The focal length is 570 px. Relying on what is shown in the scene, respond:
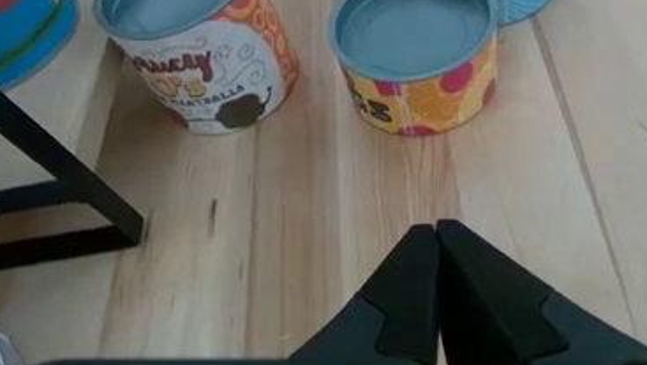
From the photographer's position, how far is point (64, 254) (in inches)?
9.25

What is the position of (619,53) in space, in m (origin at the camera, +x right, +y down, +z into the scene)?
(0.119, -0.052, 0.216)

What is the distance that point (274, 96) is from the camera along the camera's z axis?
24.2 centimetres

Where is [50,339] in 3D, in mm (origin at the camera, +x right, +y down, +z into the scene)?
(-97, 56, 217)

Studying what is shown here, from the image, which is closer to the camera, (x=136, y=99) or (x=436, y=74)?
(x=436, y=74)

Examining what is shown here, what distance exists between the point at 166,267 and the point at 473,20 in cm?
14.7

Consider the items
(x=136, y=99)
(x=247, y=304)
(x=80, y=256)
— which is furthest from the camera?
(x=136, y=99)

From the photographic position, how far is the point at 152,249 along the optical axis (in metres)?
0.227

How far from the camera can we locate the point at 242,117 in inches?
9.52

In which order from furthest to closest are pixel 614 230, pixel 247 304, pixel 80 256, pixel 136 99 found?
pixel 136 99 → pixel 80 256 → pixel 247 304 → pixel 614 230

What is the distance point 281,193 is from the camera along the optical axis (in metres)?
0.224

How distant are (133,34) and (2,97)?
0.177ft

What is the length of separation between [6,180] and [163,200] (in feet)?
0.186

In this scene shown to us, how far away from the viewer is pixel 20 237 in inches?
9.27

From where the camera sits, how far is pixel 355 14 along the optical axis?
0.741 feet

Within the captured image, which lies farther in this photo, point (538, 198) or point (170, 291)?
point (170, 291)

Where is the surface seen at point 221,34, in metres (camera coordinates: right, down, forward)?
(-0.036, -0.054, 0.207)

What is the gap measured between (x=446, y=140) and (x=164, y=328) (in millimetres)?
122

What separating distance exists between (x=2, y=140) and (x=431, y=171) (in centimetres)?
15.2

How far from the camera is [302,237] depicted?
0.212 meters

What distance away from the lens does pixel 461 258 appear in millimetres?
86

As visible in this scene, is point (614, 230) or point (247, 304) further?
point (247, 304)

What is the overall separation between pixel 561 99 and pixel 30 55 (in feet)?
0.660
